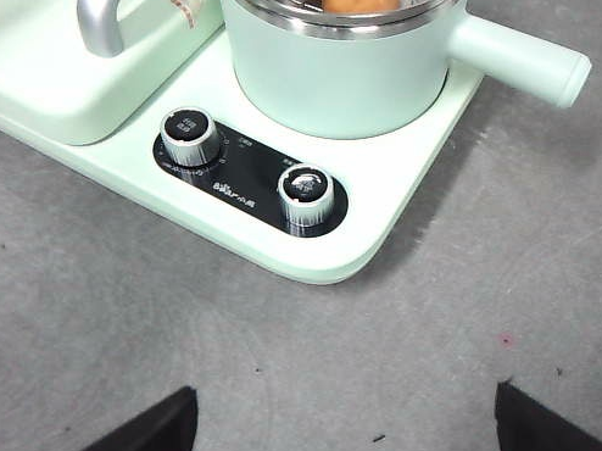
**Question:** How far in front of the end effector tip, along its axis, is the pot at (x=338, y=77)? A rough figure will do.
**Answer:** 23 centimeters.

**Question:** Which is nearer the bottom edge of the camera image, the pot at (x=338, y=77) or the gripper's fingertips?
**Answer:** The gripper's fingertips are nearer the bottom of the camera image than the pot at (x=338, y=77).

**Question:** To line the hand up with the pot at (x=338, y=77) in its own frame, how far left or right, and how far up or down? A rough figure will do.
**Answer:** 1 centimeter to the left, 6 centimeters up.

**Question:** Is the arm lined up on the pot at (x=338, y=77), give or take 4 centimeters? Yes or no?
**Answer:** No.

